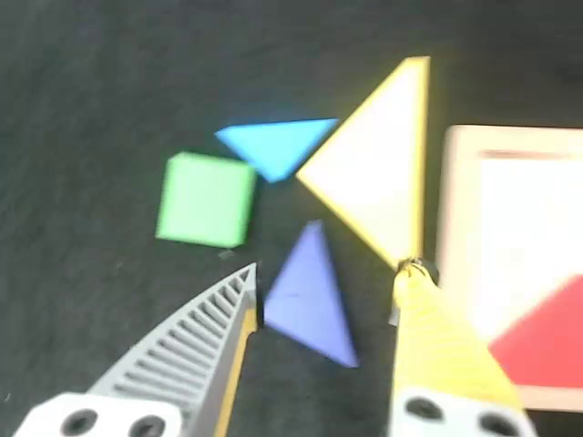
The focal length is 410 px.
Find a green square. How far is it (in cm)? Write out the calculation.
Location: (207, 191)
Opposite edges: (199, 243), (213, 157)
Span in pixels = √((213 − 199)² + (243 − 157)²) = 87 px
True span ≈ 3.7 cm
Depth = focal length × true span / span in pixels = 410 × 3.7 / 87 = 17.4 cm
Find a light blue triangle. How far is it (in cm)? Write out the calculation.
Location: (274, 147)
Opposite edges: (275, 123), (279, 179)
Span in pixels = √((279 − 275)² + (179 − 123)²) = 56 px
True span ≈ 2.4 cm
Depth = focal length × true span / span in pixels = 410 × 2.4 / 56 = 17.6 cm
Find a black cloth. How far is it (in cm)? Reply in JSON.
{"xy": [114, 86], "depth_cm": 18.6}
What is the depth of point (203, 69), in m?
0.18
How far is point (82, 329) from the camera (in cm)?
18.8
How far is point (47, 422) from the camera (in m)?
0.07
